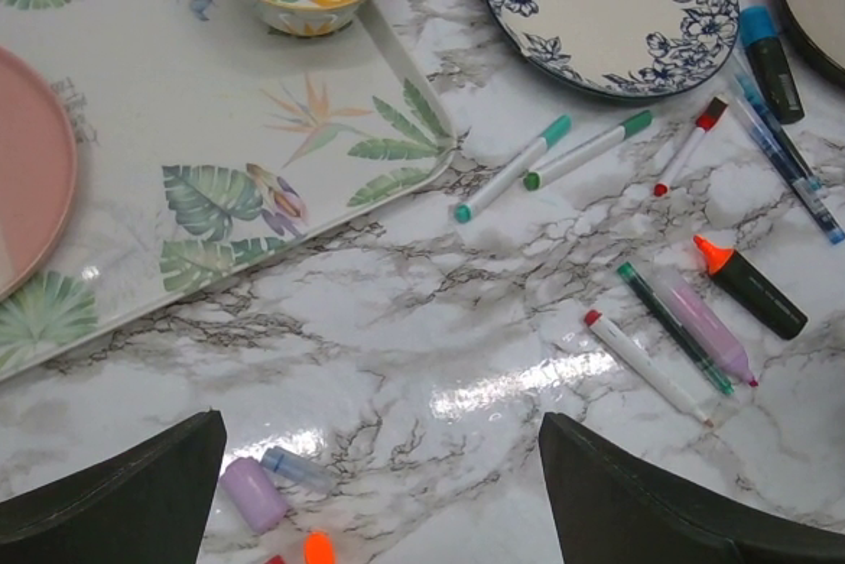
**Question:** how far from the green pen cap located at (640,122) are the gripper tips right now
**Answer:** ~15.5 inches

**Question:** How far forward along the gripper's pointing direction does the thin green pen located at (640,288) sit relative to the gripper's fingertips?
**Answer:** ~8.2 inches

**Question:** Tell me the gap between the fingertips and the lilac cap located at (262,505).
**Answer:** ~7.8 inches

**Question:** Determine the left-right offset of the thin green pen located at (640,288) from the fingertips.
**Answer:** Right 6.8 inches

